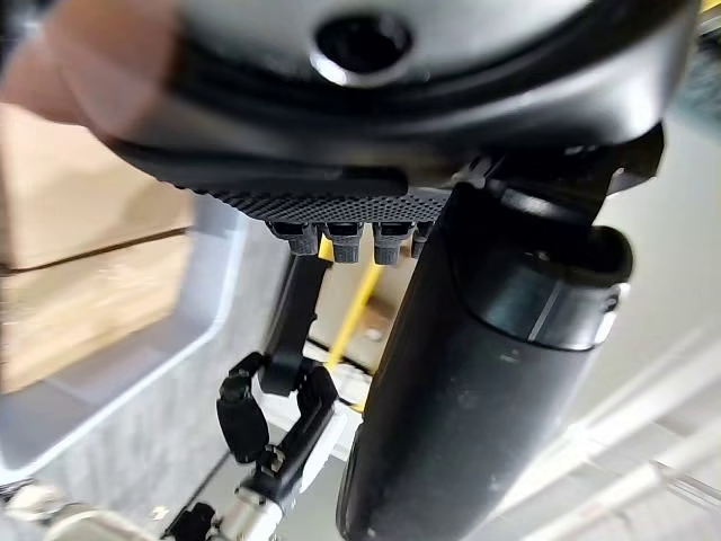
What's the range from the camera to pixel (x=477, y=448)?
I'd estimate 2.9 inches.
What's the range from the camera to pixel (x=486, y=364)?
I'd estimate 2.5 inches.
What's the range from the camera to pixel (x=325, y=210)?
I'd estimate 3.8 inches.
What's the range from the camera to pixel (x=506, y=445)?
I'd estimate 2.8 inches.
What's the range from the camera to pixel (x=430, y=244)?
I'd estimate 2.6 inches.
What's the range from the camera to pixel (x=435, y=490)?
I'd estimate 3.2 inches.
